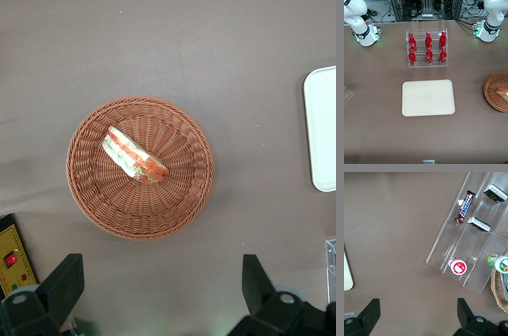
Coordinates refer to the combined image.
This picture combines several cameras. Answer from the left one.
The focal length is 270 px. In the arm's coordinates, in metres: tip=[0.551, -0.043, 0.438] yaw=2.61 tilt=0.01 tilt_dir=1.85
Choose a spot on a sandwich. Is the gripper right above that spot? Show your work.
Sandwich: at (135, 155)
Spot straight below the gripper: (176, 161)
Gap right in the picture ≈ -0.069 m
Gap up in the picture ≈ 0.025 m
Picture right, in the arm's axes = (cos(yaw), sin(yaw)) = (cos(2.61), sin(2.61)) = (-0.862, 0.507)
Picture up, in the arm's axes = (-sin(yaw), cos(yaw)) = (-0.507, -0.862)
Move = gap right · picture right + gap up · picture up = -0.069 · (-0.862, 0.507) + 0.025 · (-0.507, -0.862) = (0.047, -0.057) m
Target = tip + move = (0.551, -0.043) + (0.047, -0.057) = (0.598, -0.100) m
Distance to move = √(0.047² + (-0.057)²) = 0.074 m
Lined up (within 0.02 m)? 0.074 ≥ 0.02, so no
